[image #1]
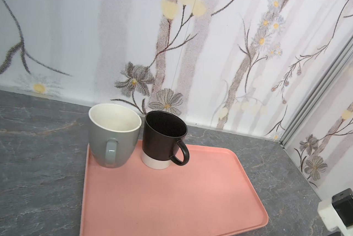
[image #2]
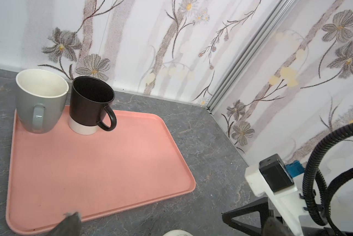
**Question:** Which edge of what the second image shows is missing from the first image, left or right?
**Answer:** right

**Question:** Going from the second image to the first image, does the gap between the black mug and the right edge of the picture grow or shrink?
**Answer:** shrink

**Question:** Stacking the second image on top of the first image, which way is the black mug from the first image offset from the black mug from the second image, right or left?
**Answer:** right

